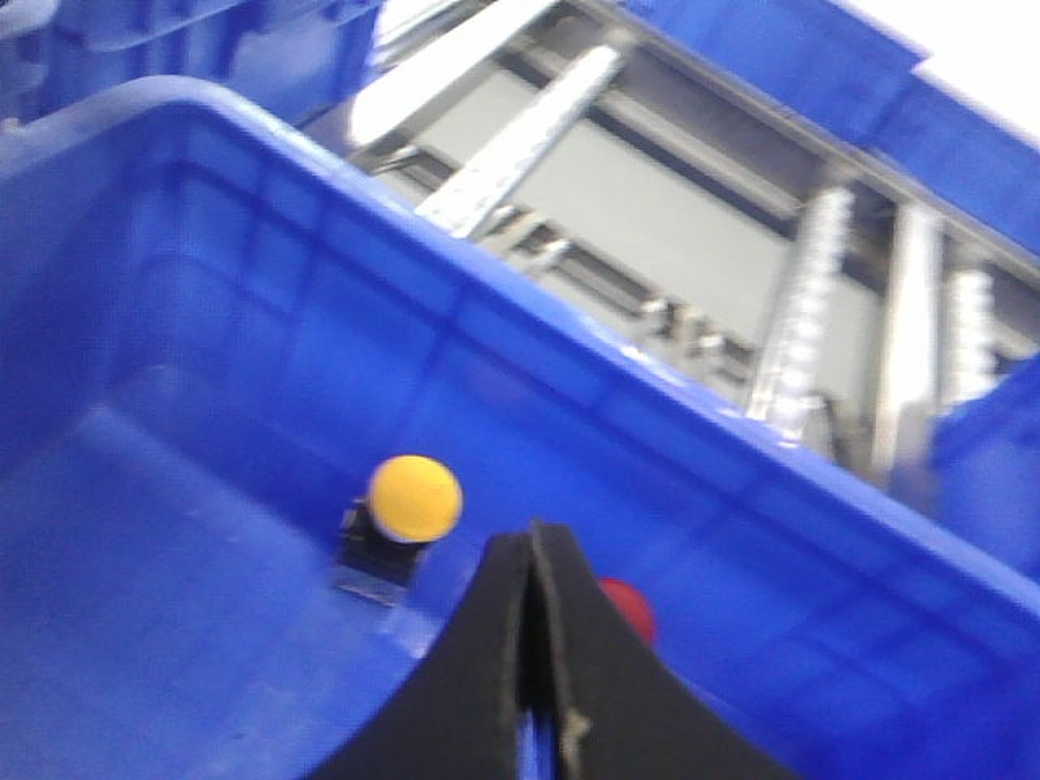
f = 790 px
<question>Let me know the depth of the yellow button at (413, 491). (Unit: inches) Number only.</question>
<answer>13</answer>
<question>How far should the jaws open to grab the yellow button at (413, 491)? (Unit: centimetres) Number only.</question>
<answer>4</answer>
